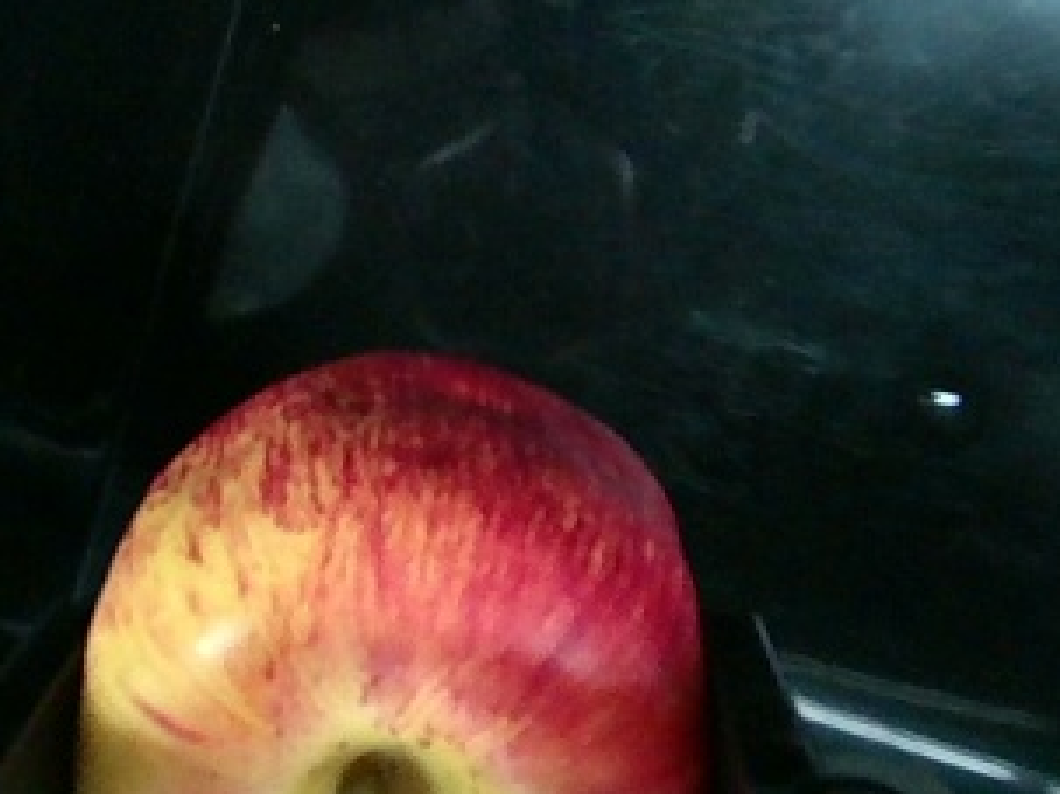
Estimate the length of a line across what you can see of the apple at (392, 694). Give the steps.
Actual size ~ 6.3 cm
Edge pixels: (82, 694), (704, 694)
Size in pixels = 704 - 82 = 622 px
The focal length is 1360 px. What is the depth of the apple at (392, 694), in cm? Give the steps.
Distance from the camera = focal length * actual size / size in pixels = 1360 * 6.3 / 622 = 13.8 cm
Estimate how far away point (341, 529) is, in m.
0.132
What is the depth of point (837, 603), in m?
0.266
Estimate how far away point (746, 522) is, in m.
0.264
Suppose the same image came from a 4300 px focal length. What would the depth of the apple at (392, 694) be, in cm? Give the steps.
Distance from the camera = focal length * actual size / size in pixels = 4300 * 6.3 / 622 = 43.6 cm
